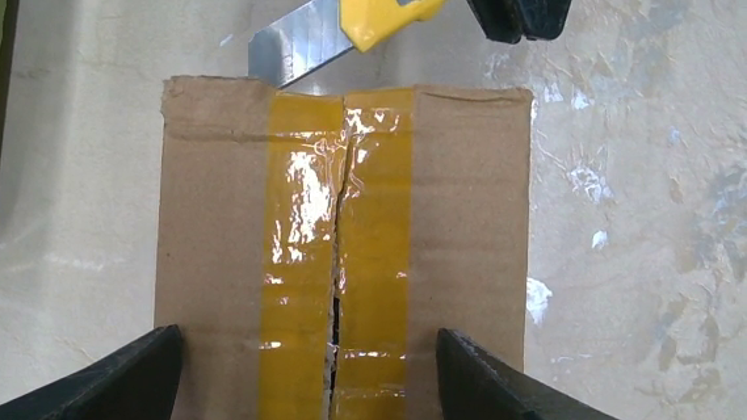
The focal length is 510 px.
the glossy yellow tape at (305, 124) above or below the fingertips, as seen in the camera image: above
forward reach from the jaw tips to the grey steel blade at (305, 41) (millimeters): 72
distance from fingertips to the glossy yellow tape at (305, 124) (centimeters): 6.3
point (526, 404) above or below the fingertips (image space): below
